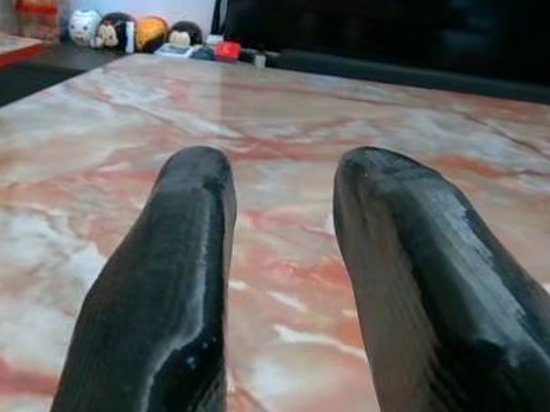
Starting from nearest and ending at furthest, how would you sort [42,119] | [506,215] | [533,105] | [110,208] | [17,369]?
1. [17,369]
2. [110,208]
3. [506,215]
4. [42,119]
5. [533,105]

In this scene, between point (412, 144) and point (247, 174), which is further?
point (412, 144)

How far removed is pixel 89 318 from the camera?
0.220 feet

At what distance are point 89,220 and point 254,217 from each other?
0.359 feet

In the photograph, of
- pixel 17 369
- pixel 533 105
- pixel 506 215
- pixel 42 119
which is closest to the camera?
pixel 17 369

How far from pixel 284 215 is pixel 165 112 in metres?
0.26

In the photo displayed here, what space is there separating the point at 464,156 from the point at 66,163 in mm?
378

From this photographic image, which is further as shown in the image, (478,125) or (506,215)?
(478,125)

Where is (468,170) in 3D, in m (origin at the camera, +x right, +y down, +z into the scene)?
(0.173, -0.033, 0.534)

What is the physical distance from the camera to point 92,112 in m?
0.57

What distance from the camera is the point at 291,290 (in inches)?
12.13

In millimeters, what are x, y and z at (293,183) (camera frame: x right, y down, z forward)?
(13, -19, 452)

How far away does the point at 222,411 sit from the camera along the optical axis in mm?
72

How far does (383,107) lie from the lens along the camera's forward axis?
724 millimetres

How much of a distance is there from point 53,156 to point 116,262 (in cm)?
41.1

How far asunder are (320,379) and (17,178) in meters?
0.27

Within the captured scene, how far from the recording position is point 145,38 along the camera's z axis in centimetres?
162.9

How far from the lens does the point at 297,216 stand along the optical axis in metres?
0.40

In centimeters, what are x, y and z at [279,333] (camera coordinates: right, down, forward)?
(0.1, 6.1, 27.3)

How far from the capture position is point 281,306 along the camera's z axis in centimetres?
29.3

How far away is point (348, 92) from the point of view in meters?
0.79

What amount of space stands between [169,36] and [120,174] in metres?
1.33

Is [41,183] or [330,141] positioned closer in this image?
[41,183]
